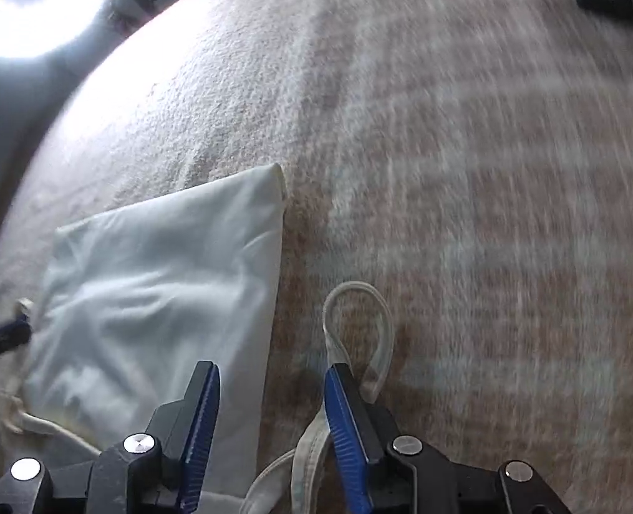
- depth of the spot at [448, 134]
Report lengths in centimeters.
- 15.1 cm
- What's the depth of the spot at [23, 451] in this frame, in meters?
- 0.194 m
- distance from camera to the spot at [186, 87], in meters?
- 0.286 m
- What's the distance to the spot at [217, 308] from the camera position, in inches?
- 6.0 in
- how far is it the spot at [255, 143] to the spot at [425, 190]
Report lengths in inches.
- 4.0 in
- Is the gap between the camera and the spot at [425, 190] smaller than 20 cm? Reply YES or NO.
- YES
